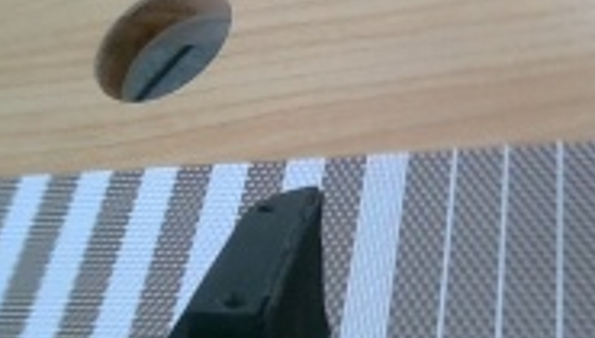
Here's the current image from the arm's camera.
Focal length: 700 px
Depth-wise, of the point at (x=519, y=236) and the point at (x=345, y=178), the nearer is the point at (x=519, y=236).
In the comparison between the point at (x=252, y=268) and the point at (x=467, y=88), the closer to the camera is the point at (x=252, y=268).
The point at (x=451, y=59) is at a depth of 18.6 centimetres.
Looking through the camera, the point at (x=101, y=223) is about 20.7 centimetres away.
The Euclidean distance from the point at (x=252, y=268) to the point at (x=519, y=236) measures 8.9 centimetres.
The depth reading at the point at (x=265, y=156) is 19.6 centimetres.
